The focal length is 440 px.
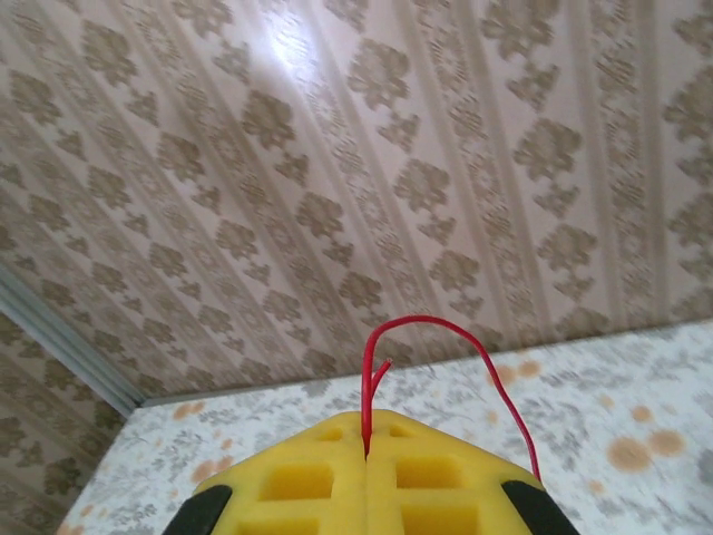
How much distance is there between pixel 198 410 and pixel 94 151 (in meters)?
0.504

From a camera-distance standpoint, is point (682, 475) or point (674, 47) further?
point (682, 475)

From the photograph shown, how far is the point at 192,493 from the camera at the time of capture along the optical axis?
68.3cm

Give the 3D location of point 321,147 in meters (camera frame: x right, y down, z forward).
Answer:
(-0.045, -0.141, 0.515)

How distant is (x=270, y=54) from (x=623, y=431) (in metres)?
0.575

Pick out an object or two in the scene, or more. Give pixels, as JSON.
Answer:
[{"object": "thin red wire", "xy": [490, 362]}]

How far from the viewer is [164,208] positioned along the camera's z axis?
623mm

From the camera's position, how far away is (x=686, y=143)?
1.414 feet

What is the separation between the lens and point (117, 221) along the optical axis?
65.6cm

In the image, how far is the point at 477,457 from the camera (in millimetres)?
70

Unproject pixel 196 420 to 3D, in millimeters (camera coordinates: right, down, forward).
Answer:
(-308, 290, 817)

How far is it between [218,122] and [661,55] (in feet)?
1.514

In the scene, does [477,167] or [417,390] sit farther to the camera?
[417,390]

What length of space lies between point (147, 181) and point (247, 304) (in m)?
0.241

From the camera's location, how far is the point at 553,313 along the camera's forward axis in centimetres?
59.8

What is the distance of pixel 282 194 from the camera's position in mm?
567

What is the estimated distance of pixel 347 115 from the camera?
484 mm

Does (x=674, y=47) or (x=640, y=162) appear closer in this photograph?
(x=674, y=47)
